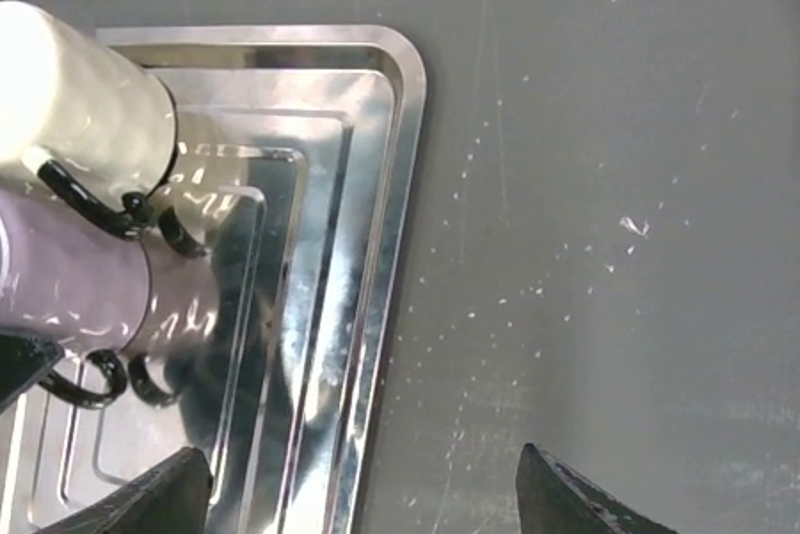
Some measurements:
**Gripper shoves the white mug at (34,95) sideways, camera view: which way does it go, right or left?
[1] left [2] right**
[1] left

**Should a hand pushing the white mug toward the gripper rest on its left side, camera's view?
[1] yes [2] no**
[1] yes

